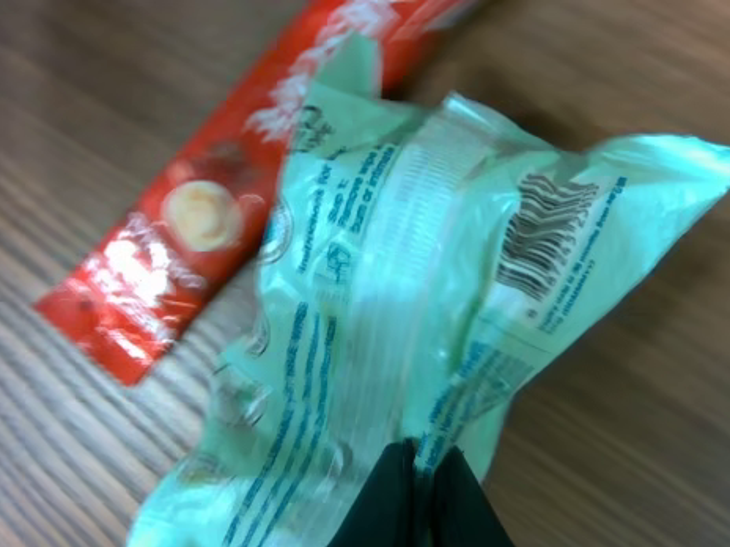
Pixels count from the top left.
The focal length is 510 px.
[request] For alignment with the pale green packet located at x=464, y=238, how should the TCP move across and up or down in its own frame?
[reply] 0.8 cm to the right, 4.0 cm up.
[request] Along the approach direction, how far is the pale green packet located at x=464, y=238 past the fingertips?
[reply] 1.6 cm.
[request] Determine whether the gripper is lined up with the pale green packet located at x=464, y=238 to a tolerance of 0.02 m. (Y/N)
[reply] N.
